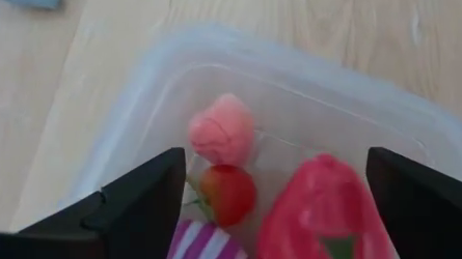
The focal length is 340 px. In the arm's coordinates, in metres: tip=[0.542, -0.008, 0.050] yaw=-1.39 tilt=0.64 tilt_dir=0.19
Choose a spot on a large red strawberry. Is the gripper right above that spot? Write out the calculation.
Large red strawberry: at (323, 227)
Where the gripper would land: (271, 177)
Gap right in the image ≈ 0.017 m
Gap up in the image ≈ -0.020 m
Image right, in the arm's axes = (cos(yaw), sin(yaw)) = (cos(-1.39), sin(-1.39)) = (0.180, -0.984)
Image up, in the arm's axes = (-sin(yaw), cos(yaw)) = (0.984, 0.180)
Move = gap right × image right + gap up × image up = 0.017 × (0.180, -0.984) + (-0.020) × (0.984, 0.180) = (-0.017, -0.020) m
Goal = tip + move = (0.542, -0.008) + (-0.017, -0.020) = (0.525, -0.028) m
Distance to move = √((-0.017)² + (-0.020)²) = 0.026 m
Lined up (within 0.02 m)? 0.026 ≥ 0.02, so no
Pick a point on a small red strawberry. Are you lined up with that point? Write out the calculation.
Small red strawberry: at (228, 192)
Where the gripper would land: (271, 177)
Gap right in the image ≈ -0.018 m
Gap up in the image ≈ -0.007 m
Image right, in the arm's axes = (cos(yaw), sin(yaw)) = (cos(-1.39), sin(-1.39)) = (0.180, -0.984)
Image up, in the arm's axes = (-sin(yaw), cos(yaw)) = (0.984, 0.180)
Move = gap right × image right + gap up × image up = -0.018 × (0.180, -0.984) + (-0.007) × (0.984, 0.180) = (-0.010, 0.016) m
Goal = tip + move = (0.542, -0.008) + (-0.010, 0.016) = (0.532, 0.008) m
Distance to move = √((-0.010)² + 0.016²) = 0.019 m
Lined up (within 0.02 m)? 0.019 < 0.02, so yes
